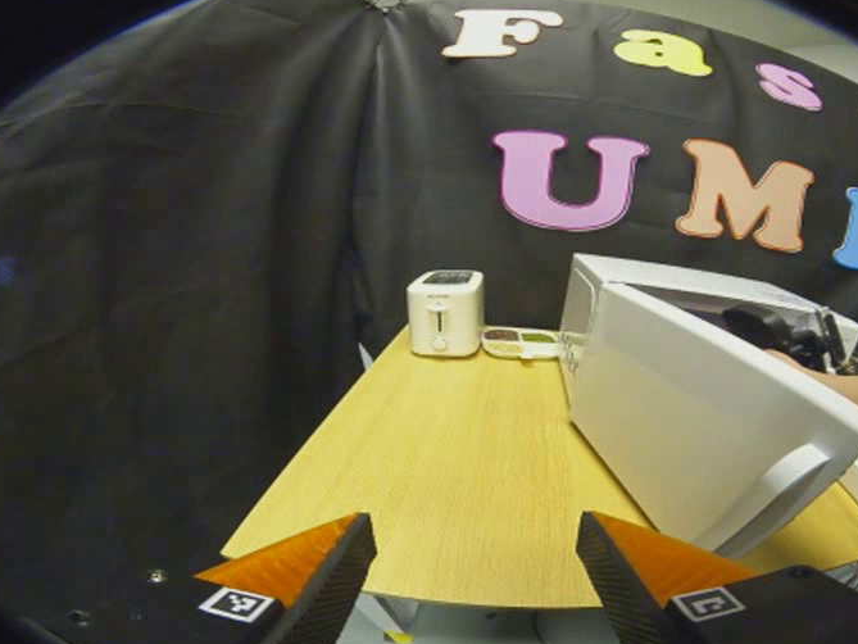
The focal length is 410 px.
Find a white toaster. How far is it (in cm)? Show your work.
Position in the image: (445, 312)
Opposite edges: (408, 314), (484, 314)
Span in the image = 484 − 408 = 76 px
True span ≈ 13.3 cm
Distance = focal length × true span / span in the image = 410 × 13.3 / 76 = 71.8 cm
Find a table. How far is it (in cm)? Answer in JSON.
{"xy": [450, 479], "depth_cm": 41.8}
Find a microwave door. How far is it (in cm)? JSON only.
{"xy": [707, 415], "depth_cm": 27.2}
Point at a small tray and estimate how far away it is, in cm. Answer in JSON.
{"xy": [521, 343], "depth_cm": 81.5}
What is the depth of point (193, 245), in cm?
44.4
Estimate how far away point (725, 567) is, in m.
0.086
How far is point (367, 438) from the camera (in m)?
0.478
